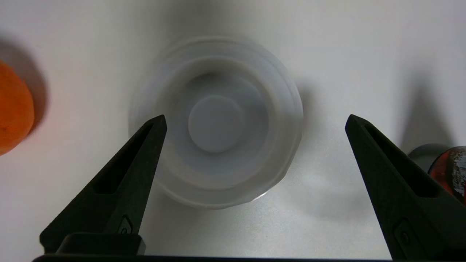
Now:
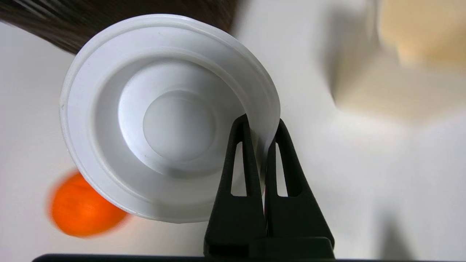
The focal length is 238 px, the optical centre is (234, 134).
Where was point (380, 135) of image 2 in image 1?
out of view
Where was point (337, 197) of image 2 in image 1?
[342, 35]
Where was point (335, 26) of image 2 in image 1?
out of view
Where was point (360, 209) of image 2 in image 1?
[377, 48]
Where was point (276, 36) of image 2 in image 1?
out of view
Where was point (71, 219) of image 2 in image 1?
out of view
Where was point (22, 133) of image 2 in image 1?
out of view
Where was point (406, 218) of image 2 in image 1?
[441, 50]
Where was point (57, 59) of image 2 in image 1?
out of view
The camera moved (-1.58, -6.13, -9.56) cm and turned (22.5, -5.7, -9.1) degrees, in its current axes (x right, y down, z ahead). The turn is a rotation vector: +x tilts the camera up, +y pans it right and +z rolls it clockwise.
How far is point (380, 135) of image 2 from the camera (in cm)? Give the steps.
Same point in image 1: out of view, so can't triangulate
Depth by eye ≈ 29.5 cm
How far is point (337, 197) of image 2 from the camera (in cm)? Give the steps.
Same point in image 1: (342, 35)
Lens distortion: small
Without the rotation = (342, 35) rotated by (-22.5, 5.7, 9.1) degrees = (371, 150)
Shift in y = 150 − 197 = -47 px
Pixels from centre = 150 − 134 = 16 px
Depth = (focal length × move down − pixels from centre × move ahead) / shift = (238 × (-6.13) − 16 × (-9.56)) / (-47) = (-1458.94 − (-152.96)) / (-47) = -1305.98 / (-47) = 27.8 cm
